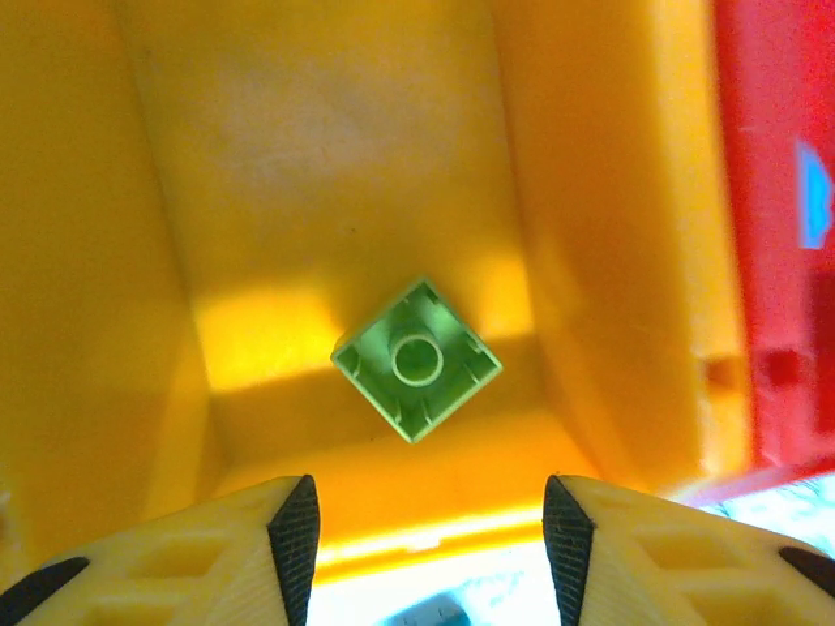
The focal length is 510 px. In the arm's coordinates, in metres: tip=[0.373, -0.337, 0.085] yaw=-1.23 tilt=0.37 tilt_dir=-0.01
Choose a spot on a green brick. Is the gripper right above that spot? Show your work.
Green brick: at (415, 361)
Spot straight below the gripper: (411, 432)
Error right in the picture ≈ 0.002 m
Error up in the picture ≈ 0.017 m
Picture right, in the arm's axes = (cos(yaw), sin(yaw)) = (cos(-1.23), sin(-1.23)) = (0.334, -0.942)
Picture up, in the arm's axes = (-sin(yaw), cos(yaw)) = (0.942, 0.334)
Move = error right * picture right + error up * picture up = 0.002 * (0.334, -0.942) + 0.017 * (0.942, 0.334) = (0.017, 0.004) m
Target = tip + move = (0.373, -0.337) + (0.017, 0.004) = (0.390, -0.333) m
Length of the move = sqrt(0.017^2 + 0.004^2) = 0.017 m
Lined up (within 0.02 m)? 0.017 < 0.02, so yes
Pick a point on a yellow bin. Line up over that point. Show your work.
Yellow bin: at (232, 172)
Spot straight below the gripper: (411, 432)
Error right in the picture ≈ -0.046 m
Error up in the picture ≈ 0.068 m
Picture right, in the arm's axes = (cos(yaw), sin(yaw)) = (cos(-1.23), sin(-1.23)) = (0.334, -0.942)
Picture up, in the arm's axes = (-sin(yaw), cos(yaw)) = (0.942, 0.334)
Move = error right * picture right + error up * picture up = -0.046 * (0.334, -0.942) + 0.068 * (0.942, 0.334) = (0.049, 0.066) m
Target = tip + move = (0.373, -0.337) + (0.049, 0.066) = (0.422, -0.271) m
Length of the move = sqrt(0.049^2 + 0.066^2) = 0.082 m
Lined up before the move (within 0.02 m)? 0.082 >= 0.02, so no
